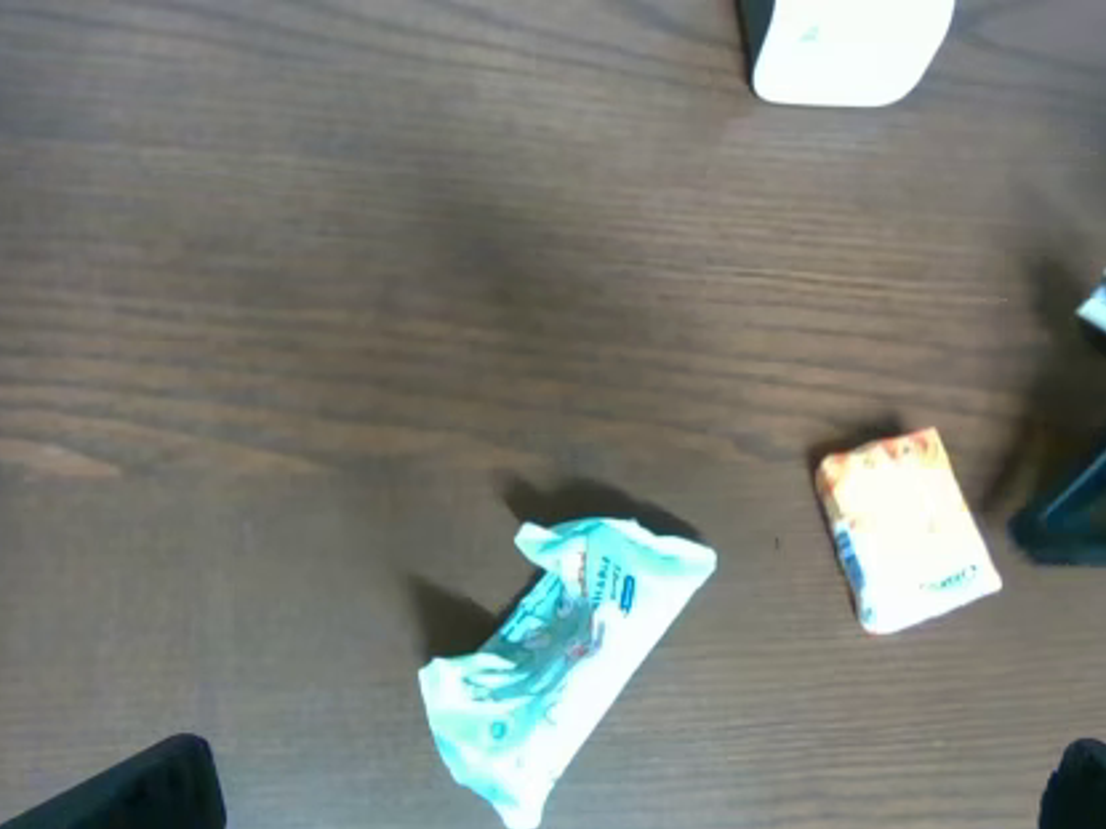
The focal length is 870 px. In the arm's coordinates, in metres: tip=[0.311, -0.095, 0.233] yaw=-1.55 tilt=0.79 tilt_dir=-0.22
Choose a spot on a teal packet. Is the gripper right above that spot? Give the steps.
Teal packet: at (518, 697)
Spot straight below the gripper: (479, 760)
Offset right in the picture ≈ 0.012 m
Offset up in the picture ≈ 0.021 m
Picture right, in the arm's axes = (cos(yaw), sin(yaw)) = (cos(-1.55), sin(-1.55)) = (0.021, -1.000)
Picture up, in the arm's axes = (-sin(yaw), cos(yaw)) = (1.000, 0.021)
Move = offset right · picture right + offset up · picture up = 0.012 · (0.021, -1.000) + 0.021 · (1.000, 0.021) = (0.021, -0.012) m
Goal = tip + move = (0.311, -0.095) + (0.021, -0.012) = (0.332, -0.107) m
Distance to move = √(0.021² + (-0.012)²) = 0.024 m
Lined up (within 0.02 m)? 0.024 ≥ 0.02, so no
